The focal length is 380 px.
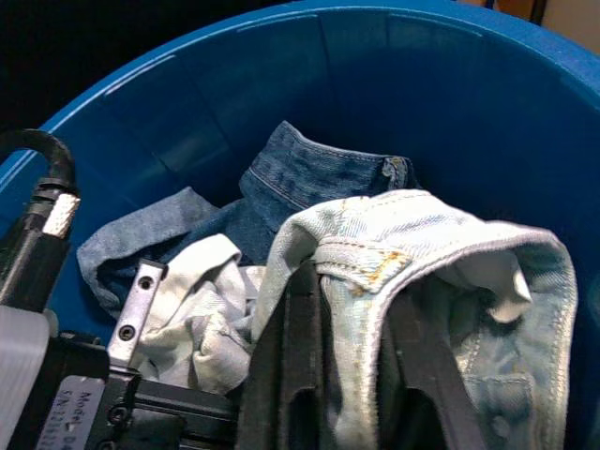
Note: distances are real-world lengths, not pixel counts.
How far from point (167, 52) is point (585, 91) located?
215mm

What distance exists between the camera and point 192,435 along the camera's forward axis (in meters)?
0.125

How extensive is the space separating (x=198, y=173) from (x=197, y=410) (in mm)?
204

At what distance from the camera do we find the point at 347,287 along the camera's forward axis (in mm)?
79

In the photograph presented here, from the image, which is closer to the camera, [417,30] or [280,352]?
[280,352]

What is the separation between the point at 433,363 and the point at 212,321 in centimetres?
13.1

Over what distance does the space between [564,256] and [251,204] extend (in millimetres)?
203

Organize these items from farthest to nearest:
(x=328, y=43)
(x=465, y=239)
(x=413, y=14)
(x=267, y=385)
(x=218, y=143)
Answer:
(x=218, y=143)
(x=328, y=43)
(x=413, y=14)
(x=465, y=239)
(x=267, y=385)

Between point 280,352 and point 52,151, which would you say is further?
point 52,151

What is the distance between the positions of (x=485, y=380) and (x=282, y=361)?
0.075 meters

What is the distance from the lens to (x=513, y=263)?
102 mm

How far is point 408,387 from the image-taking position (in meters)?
0.064

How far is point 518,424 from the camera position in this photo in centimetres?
10.5

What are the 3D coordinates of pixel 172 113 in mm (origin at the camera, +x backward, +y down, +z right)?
(-261, -73, -87)

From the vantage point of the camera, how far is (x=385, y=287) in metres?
0.075

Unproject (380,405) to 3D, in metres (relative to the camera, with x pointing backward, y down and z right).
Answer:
(-0.071, 0.034, 0.015)

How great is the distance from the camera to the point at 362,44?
21.7cm

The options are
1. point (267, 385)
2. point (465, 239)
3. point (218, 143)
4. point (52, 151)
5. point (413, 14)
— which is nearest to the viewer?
point (267, 385)

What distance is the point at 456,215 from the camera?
0.329ft

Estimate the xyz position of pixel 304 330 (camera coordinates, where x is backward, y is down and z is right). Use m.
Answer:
(-0.073, 0.021, 0.001)

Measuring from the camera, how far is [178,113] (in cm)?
26.3

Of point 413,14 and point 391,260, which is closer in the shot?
point 391,260

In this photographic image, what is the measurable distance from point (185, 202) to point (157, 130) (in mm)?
54
